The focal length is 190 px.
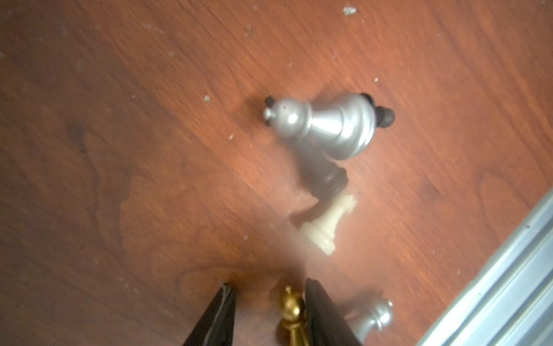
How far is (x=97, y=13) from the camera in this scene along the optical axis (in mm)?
77

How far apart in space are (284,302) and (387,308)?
0.061 m

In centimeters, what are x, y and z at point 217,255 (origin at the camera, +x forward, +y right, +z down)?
(9.7, -2.8, 3.8)

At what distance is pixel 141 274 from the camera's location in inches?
3.74

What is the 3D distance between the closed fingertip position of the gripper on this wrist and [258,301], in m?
0.018

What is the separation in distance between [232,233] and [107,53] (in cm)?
9.1

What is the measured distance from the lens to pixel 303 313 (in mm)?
97

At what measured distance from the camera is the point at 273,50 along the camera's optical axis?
0.287 feet

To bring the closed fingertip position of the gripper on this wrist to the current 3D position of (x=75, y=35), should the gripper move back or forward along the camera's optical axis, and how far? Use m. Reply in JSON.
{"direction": "back", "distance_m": 0.018}

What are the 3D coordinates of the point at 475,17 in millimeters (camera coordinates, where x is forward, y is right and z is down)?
(98, 102, -75)

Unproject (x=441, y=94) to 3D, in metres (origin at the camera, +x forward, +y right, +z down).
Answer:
(0.101, 0.089, -0.040)

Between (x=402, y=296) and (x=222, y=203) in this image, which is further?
(x=402, y=296)

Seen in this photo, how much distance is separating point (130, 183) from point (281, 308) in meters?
0.092

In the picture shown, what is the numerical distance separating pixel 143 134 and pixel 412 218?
0.145m

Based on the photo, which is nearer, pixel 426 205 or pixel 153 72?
pixel 153 72

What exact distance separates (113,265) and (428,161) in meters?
0.170

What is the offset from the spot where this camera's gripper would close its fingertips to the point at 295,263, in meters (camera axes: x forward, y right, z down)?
(0.008, 0.012, -0.006)

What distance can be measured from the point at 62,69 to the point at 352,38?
0.412 feet

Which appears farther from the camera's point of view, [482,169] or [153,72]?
[482,169]

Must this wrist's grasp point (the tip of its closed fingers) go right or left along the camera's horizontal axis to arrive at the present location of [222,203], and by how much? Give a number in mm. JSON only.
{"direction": "left", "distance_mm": 25}

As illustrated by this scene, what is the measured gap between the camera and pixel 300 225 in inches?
3.97

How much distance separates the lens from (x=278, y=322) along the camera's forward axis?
0.353ft

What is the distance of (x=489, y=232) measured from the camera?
118 millimetres

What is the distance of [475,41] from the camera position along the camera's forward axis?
0.100 meters

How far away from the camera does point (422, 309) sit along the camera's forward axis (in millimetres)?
119
